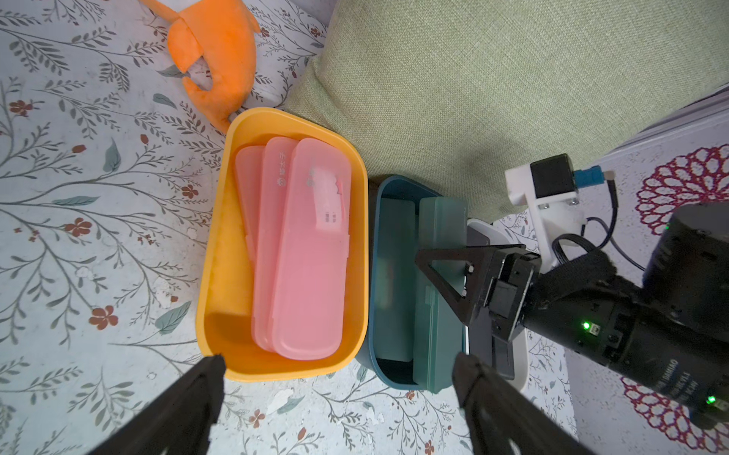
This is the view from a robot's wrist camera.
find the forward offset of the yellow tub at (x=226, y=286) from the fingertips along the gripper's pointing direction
About 14 centimetres along the axis.

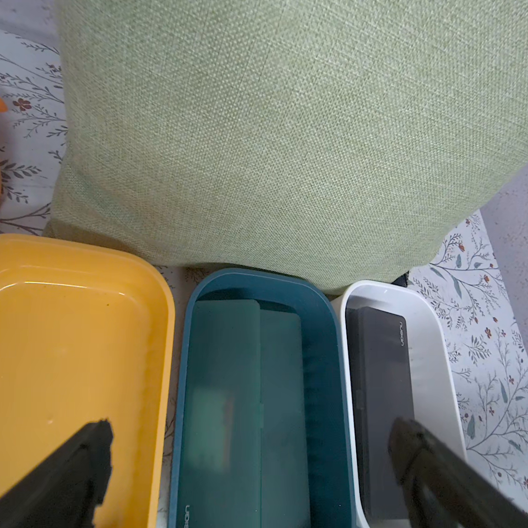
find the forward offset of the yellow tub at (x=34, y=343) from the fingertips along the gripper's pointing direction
About 14 centimetres along the axis.

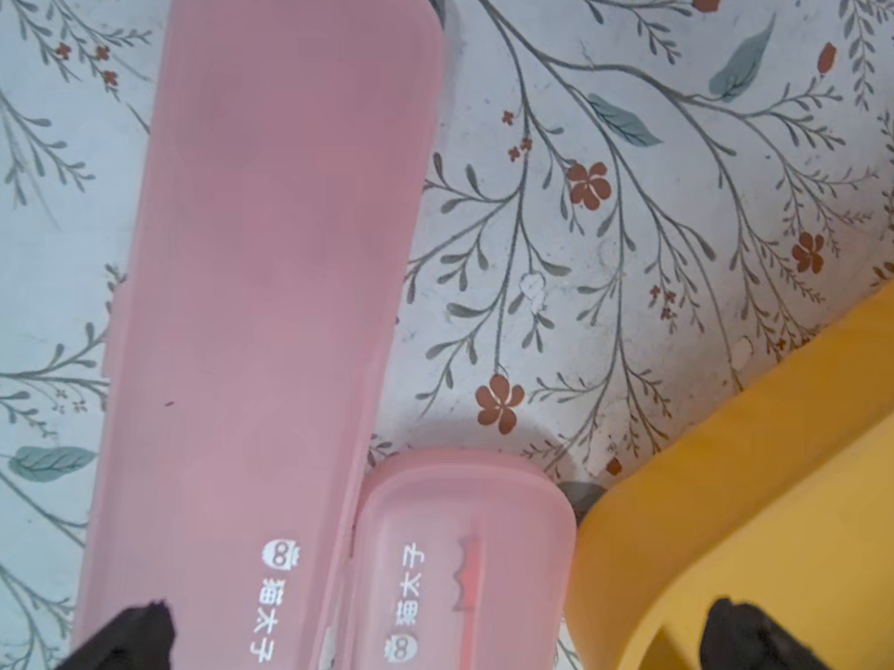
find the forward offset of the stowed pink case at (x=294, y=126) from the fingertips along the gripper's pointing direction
About 12 centimetres along the axis.

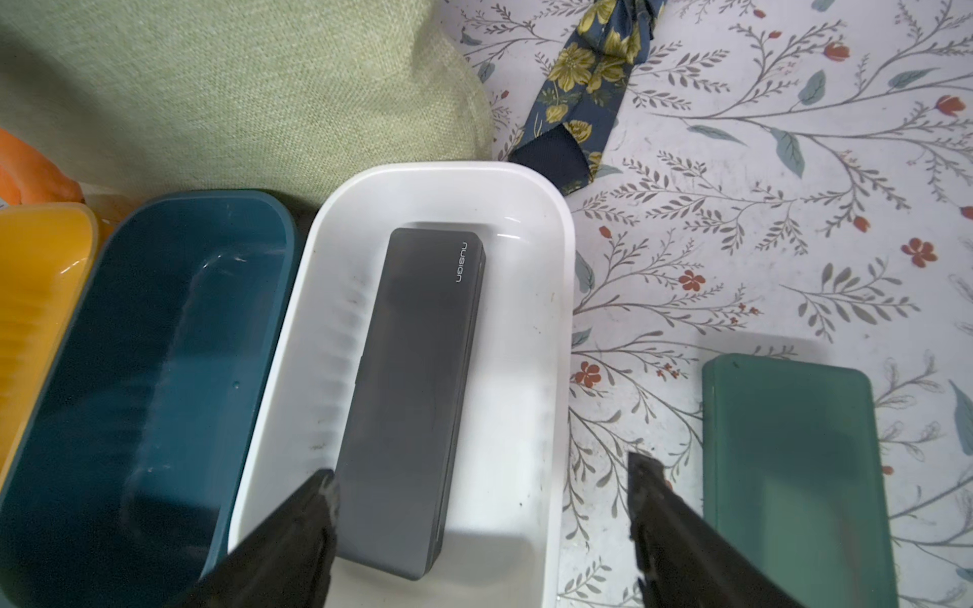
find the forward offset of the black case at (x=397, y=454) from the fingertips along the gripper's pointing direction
About 8 centimetres along the axis.

